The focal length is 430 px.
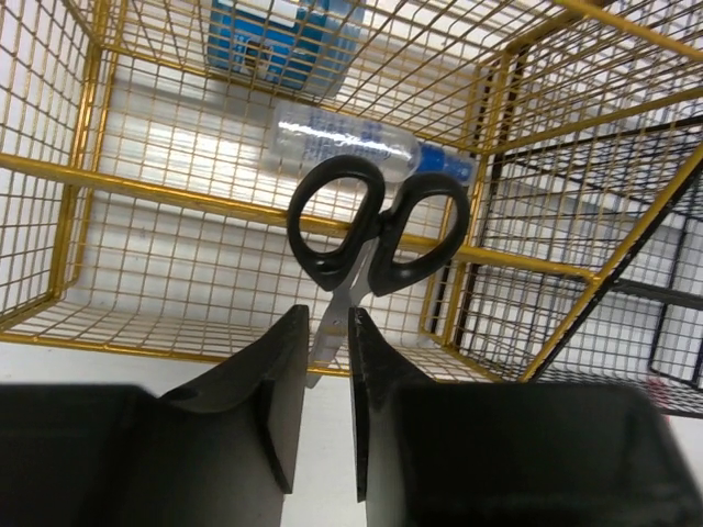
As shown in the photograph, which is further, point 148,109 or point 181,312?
point 181,312

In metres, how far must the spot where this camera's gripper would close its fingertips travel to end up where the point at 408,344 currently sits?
0.21

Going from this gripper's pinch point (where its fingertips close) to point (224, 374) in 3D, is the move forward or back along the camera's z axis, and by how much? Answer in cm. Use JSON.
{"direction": "back", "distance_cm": 6.3}

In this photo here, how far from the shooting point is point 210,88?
0.925ft

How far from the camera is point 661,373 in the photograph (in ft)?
1.41

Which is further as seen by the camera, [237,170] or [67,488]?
[237,170]

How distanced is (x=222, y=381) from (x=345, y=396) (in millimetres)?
273

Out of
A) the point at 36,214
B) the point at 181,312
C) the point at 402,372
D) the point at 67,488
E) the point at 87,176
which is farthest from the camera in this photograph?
the point at 181,312

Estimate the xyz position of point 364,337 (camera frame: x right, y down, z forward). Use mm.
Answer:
(5, 18, 110)

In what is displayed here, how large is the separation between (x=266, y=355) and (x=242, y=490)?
36mm

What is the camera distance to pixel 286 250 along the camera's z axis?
312mm

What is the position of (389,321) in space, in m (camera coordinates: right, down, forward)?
(0.037, 0.042, 0.343)

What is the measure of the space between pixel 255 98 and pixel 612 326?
1.228 feet

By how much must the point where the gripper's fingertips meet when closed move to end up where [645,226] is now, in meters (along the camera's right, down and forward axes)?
(0.135, -0.034, 0.034)

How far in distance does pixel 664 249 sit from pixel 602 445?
0.47 metres

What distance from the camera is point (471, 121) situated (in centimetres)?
33.0

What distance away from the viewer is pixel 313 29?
0.21 metres

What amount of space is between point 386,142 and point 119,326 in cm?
19.5

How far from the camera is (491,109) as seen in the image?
31.6 centimetres

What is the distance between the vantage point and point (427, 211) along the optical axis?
333 mm

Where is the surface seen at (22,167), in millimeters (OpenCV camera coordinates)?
(-102, -32, 135)

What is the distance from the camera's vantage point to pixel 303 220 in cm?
16.1

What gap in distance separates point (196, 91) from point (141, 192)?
0.529ft

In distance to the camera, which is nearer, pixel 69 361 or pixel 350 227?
pixel 350 227

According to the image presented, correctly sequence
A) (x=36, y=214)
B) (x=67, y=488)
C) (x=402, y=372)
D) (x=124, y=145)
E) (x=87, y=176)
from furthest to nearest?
(x=124, y=145) > (x=36, y=214) > (x=87, y=176) > (x=402, y=372) > (x=67, y=488)

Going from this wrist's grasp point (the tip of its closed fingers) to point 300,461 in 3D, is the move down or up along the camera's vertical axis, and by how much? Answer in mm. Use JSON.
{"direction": "down", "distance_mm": 136}

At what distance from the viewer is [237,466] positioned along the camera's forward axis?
0.06 metres
